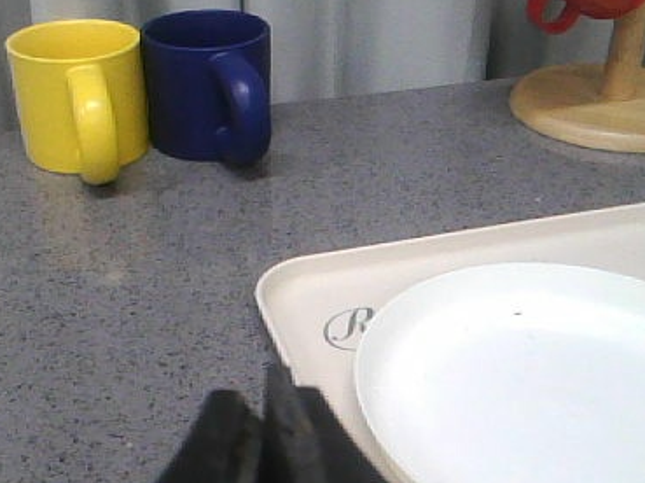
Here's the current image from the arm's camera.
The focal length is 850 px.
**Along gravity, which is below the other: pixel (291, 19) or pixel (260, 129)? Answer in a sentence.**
It's pixel (260, 129).

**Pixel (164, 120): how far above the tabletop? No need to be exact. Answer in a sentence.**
It's 1 in up.

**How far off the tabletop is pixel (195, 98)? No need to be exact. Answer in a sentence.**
It's 2 in up.

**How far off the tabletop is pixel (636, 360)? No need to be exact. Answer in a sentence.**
Its height is 0 in.

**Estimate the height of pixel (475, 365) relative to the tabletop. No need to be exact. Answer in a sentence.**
Its height is 0 in.

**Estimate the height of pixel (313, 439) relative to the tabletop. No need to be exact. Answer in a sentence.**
Its height is 7 in.

